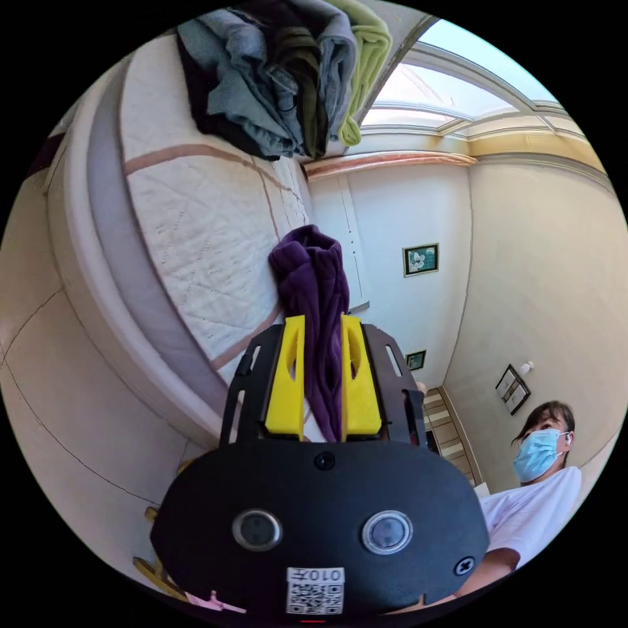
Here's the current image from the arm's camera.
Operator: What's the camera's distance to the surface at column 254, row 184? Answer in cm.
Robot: 17.3 cm
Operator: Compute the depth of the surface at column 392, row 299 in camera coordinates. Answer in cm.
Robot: 253.5 cm
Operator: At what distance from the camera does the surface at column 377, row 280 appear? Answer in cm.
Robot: 239.0 cm
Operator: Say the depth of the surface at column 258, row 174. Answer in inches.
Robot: 7.4 in
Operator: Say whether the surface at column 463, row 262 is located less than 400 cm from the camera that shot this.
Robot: yes
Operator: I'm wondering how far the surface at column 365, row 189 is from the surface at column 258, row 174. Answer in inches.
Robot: 85.0 in
